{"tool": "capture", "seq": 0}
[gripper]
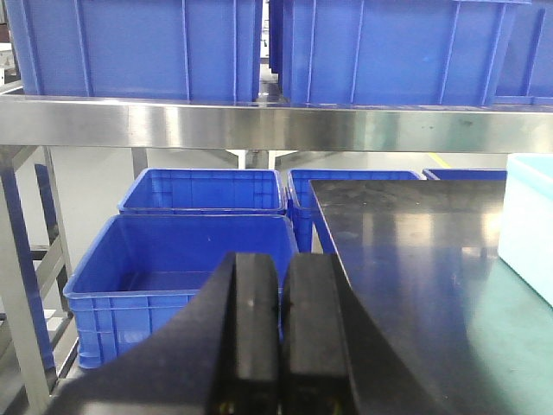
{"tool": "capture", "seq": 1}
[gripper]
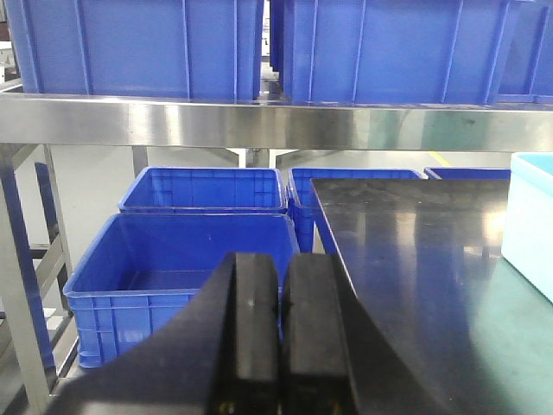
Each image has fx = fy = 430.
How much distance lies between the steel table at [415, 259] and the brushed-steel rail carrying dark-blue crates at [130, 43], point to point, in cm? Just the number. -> 45.2
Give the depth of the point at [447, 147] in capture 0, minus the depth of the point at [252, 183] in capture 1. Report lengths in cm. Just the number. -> -70.5
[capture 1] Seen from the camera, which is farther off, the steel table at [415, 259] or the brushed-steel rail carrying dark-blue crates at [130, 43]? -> brushed-steel rail carrying dark-blue crates
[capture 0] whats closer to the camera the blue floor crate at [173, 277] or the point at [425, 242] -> point at [425, 242]
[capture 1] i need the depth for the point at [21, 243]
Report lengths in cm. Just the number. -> 63.8
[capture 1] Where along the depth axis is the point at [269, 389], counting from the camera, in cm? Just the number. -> 8.1
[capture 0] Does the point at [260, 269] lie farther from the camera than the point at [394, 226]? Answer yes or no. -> No
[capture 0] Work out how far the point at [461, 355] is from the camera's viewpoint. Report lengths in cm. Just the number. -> 31.0
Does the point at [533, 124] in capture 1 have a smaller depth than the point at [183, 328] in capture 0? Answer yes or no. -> No
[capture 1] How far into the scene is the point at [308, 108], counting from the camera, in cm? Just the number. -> 56.7
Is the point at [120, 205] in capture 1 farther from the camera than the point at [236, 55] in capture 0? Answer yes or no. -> Yes
